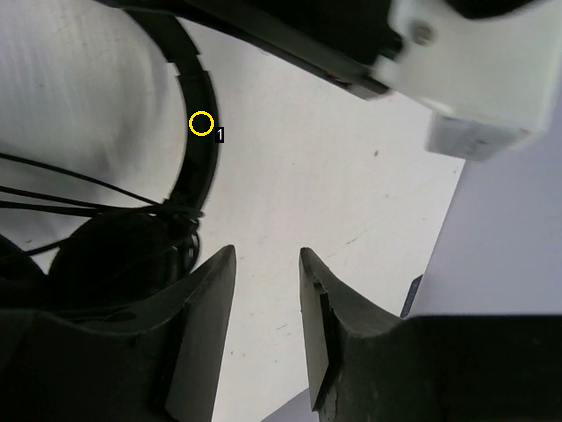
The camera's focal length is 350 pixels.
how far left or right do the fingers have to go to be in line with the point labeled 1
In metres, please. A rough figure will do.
left: 0.04 metres
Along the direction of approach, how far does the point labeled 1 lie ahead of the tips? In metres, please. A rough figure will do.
0.07 metres
